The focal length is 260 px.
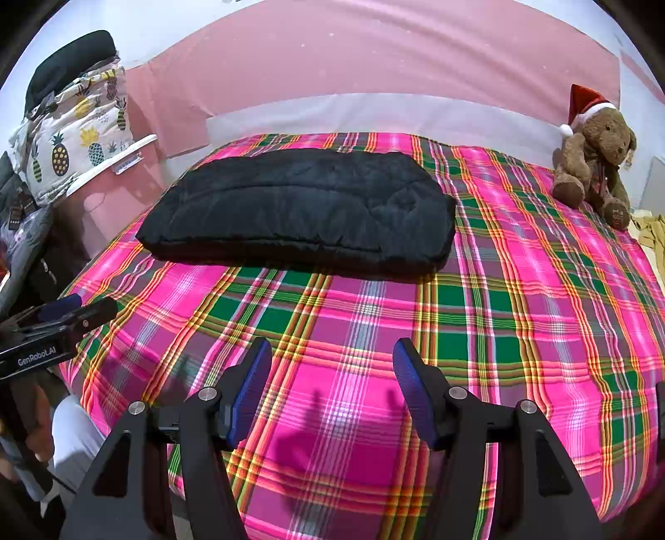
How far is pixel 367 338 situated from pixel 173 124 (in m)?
1.334

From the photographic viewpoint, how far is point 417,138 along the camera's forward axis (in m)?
0.731

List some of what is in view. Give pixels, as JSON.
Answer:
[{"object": "red Santa hat", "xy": [582, 101]}]

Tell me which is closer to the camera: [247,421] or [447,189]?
[247,421]

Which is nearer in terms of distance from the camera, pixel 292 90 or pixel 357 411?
pixel 357 411

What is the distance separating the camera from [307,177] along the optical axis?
32.6 centimetres

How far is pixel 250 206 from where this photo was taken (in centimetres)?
31.8

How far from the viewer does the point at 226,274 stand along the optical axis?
369 millimetres

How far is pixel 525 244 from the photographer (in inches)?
14.44

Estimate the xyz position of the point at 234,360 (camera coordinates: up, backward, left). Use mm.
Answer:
(-88, -256, 103)

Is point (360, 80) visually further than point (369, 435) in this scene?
Yes

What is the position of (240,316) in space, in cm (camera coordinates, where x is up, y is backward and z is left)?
(-4.7, -30.8, 11.2)

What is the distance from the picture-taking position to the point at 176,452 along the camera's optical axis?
0.175 meters

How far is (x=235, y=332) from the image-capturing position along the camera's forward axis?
0.288m

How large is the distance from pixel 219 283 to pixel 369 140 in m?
0.662

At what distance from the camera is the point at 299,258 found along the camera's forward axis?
1.092 feet

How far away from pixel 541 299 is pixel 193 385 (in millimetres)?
466

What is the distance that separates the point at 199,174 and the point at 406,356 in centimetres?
51.7
